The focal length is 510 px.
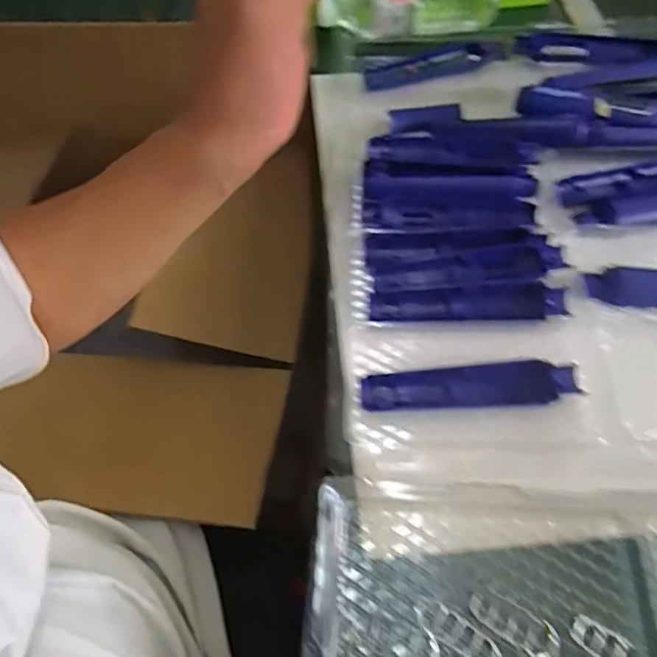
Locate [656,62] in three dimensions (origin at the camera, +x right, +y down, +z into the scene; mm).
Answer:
(387, -314, 599)

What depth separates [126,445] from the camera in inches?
18.39

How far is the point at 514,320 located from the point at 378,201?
173mm

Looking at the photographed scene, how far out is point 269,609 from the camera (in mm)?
424

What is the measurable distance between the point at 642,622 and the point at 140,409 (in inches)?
16.43

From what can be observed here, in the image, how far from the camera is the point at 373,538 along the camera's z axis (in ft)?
1.15

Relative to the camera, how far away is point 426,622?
0.33 metres

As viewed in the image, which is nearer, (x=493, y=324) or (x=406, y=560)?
(x=406, y=560)

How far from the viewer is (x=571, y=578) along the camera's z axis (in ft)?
1.10

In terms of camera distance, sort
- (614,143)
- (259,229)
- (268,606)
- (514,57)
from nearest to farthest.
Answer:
(268,606) → (614,143) → (514,57) → (259,229)

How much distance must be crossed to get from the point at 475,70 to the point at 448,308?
1.219 ft

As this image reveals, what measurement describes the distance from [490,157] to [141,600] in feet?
1.64

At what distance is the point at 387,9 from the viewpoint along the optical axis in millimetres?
651

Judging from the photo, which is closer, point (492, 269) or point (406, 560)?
point (406, 560)

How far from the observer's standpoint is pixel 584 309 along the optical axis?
0.43m

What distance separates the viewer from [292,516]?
446mm

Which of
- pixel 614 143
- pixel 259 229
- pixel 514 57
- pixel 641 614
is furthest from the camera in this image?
pixel 259 229

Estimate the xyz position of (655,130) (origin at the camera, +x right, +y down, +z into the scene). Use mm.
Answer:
(339, -205, 528)

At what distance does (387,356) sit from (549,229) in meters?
0.20

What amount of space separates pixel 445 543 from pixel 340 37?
0.61 meters

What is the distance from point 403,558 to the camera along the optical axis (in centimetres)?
34.8

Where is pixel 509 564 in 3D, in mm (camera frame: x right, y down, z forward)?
(122, 159, 343)

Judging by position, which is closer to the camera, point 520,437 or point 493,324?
point 520,437
